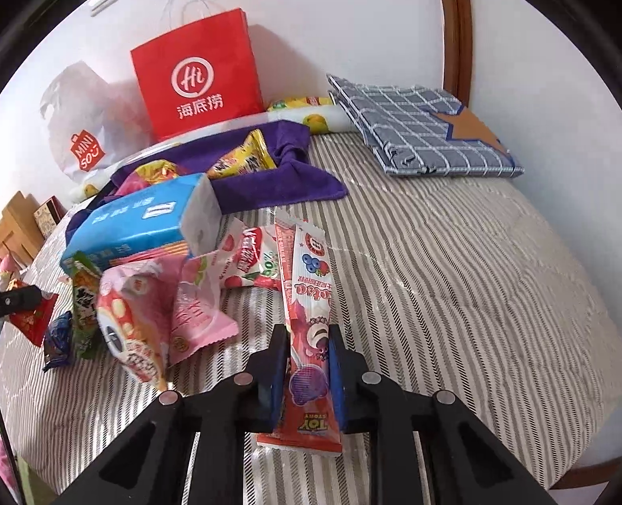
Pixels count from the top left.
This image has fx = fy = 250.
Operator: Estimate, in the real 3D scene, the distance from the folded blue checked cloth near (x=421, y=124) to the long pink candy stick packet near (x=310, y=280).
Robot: 35.4 cm
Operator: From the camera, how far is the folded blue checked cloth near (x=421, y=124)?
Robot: 32.9 cm
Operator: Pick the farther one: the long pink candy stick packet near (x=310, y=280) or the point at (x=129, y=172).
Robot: the point at (x=129, y=172)
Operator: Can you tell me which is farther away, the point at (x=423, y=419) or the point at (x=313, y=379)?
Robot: the point at (x=313, y=379)
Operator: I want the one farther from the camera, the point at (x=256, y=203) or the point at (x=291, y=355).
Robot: the point at (x=256, y=203)
